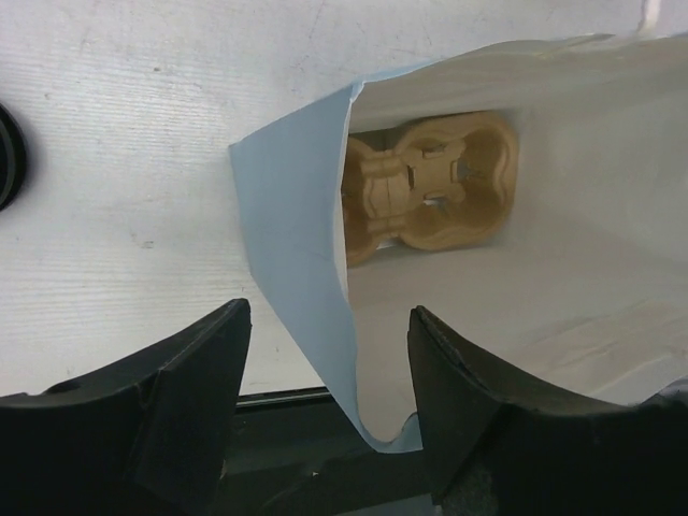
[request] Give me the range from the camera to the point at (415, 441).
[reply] 13.2 centimeters
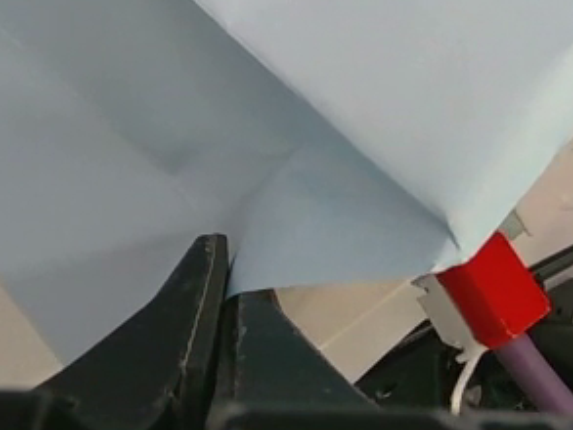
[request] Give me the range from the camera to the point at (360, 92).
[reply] 12.0 centimeters
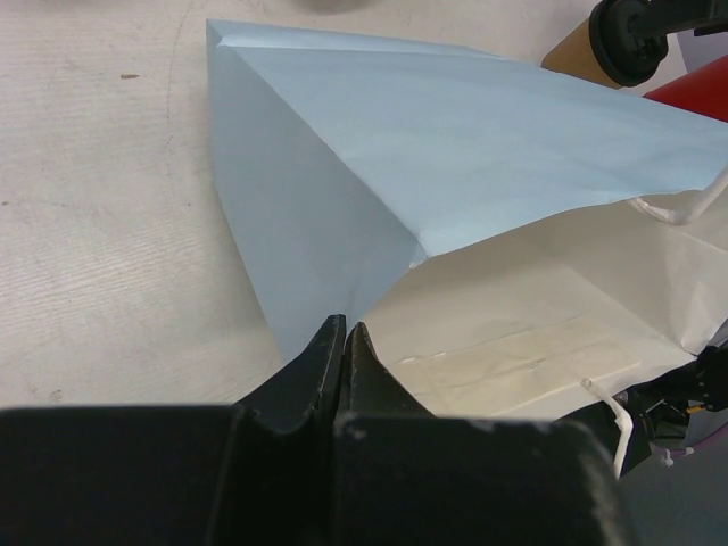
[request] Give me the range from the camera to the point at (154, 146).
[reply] 33.0 centimeters
